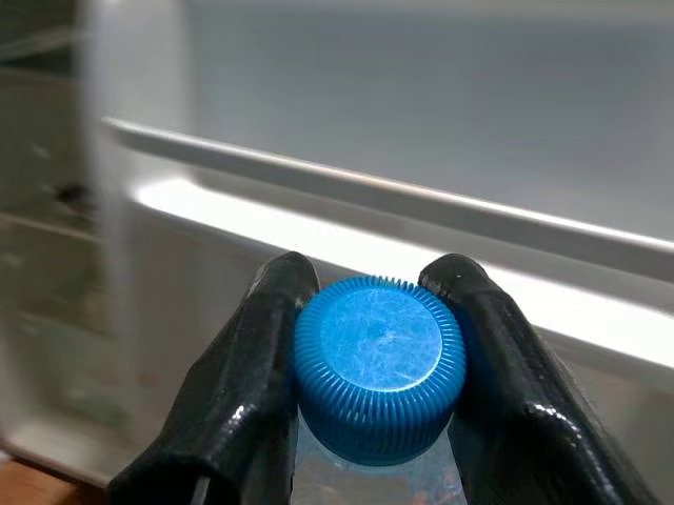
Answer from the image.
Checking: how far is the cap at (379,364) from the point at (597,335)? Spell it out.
Thirteen centimetres
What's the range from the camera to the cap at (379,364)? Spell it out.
Seven centimetres
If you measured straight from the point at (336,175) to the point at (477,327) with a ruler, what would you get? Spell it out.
Thirteen centimetres
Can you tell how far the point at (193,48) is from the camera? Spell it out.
Twenty-five centimetres
